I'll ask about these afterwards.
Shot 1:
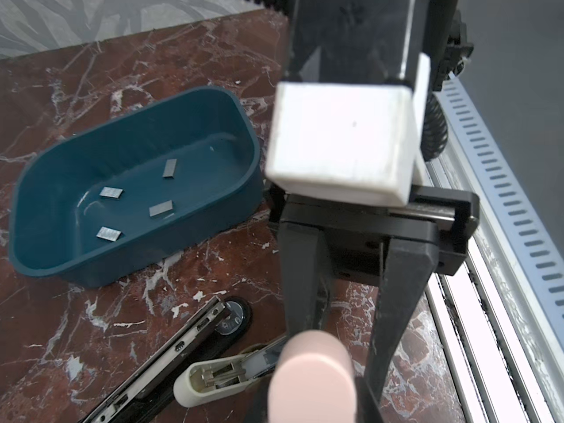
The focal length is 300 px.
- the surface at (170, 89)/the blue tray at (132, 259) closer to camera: the blue tray at (132, 259)
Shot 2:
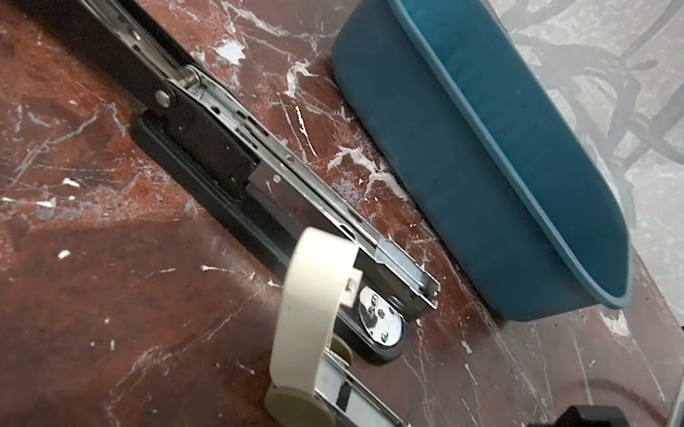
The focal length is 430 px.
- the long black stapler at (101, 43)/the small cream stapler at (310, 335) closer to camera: the small cream stapler
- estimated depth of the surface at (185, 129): 7 inches
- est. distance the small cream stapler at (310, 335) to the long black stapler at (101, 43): 5 inches
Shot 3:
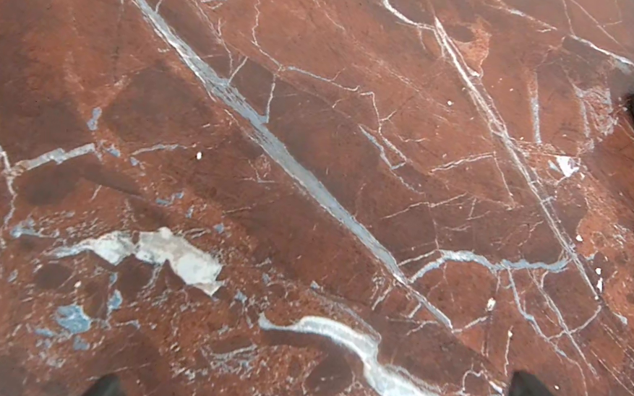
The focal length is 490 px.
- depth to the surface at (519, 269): 9 inches
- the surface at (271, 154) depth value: 8 inches
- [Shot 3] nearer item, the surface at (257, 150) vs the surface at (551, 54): the surface at (257, 150)
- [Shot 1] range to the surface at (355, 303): 11 inches
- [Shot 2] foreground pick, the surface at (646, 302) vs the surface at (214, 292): the surface at (214, 292)
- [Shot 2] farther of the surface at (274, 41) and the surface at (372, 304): the surface at (274, 41)
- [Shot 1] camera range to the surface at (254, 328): 11 inches
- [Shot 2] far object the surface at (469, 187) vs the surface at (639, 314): the surface at (639, 314)
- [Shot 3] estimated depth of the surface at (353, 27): 9 inches
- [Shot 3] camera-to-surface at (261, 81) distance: 8 inches
